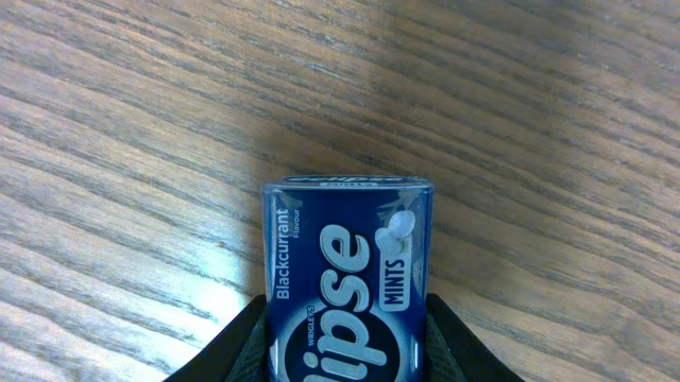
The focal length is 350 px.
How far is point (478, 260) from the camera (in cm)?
10.1
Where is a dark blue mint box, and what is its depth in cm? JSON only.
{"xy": [347, 223], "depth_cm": 7.5}
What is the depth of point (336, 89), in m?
0.095
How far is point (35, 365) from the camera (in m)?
0.106
